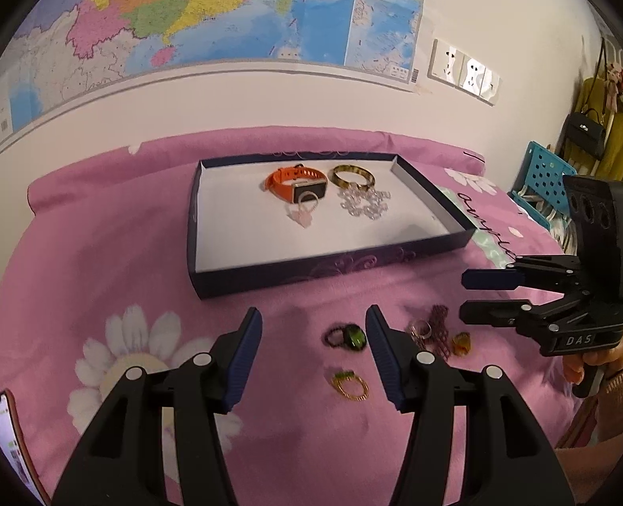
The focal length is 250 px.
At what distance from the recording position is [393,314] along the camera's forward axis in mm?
184

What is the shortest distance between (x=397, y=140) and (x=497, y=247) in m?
0.268

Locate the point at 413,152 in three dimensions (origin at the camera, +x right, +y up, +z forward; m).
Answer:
(0.204, 0.201, 0.429)

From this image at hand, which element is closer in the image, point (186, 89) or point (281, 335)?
point (281, 335)

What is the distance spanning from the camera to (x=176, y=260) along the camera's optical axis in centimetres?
19.2

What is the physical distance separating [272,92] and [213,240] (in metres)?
0.253

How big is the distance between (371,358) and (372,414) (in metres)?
0.041

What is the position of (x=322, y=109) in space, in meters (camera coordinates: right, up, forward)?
(0.017, 0.234, 0.351)

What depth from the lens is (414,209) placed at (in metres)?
0.298

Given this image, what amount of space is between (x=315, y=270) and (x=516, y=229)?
0.382m

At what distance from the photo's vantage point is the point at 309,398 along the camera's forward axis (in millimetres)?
133

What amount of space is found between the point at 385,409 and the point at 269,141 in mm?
363

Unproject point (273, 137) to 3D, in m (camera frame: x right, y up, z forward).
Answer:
(-0.058, 0.177, 0.343)

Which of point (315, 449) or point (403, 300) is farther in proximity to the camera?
point (403, 300)

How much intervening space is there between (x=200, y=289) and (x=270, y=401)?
3.59 inches

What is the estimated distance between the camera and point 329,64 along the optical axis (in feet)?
0.974

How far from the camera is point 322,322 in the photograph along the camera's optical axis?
17.3 centimetres

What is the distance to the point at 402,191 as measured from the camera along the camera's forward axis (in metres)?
0.326

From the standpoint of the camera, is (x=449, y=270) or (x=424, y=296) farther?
(x=449, y=270)

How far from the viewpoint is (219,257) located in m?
0.200

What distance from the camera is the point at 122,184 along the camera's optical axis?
25.1 centimetres

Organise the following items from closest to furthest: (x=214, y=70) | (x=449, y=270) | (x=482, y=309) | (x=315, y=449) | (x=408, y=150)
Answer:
(x=315, y=449) → (x=482, y=309) → (x=449, y=270) → (x=214, y=70) → (x=408, y=150)

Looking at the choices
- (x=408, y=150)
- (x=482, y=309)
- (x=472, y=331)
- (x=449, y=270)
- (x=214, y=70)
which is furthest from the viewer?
(x=408, y=150)
